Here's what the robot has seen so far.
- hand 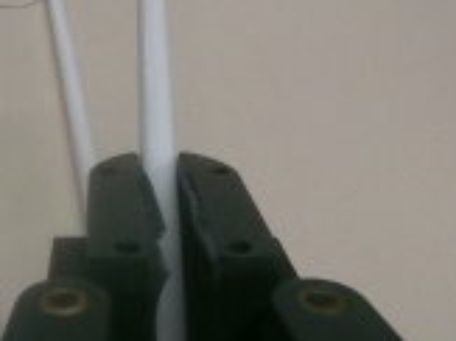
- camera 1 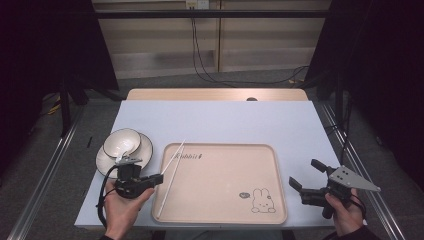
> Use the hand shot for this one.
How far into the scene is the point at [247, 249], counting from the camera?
about 8.3 centimeters
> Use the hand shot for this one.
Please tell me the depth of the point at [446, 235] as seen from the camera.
about 23.6 centimeters
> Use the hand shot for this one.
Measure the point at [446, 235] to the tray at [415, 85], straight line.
about 6.5 centimeters
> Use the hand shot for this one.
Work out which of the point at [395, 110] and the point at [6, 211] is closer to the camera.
the point at [6, 211]
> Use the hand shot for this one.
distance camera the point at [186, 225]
about 9.5 centimeters
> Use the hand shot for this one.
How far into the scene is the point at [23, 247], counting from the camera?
about 15.1 centimeters
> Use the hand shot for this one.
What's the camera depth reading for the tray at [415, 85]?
about 26.5 centimeters
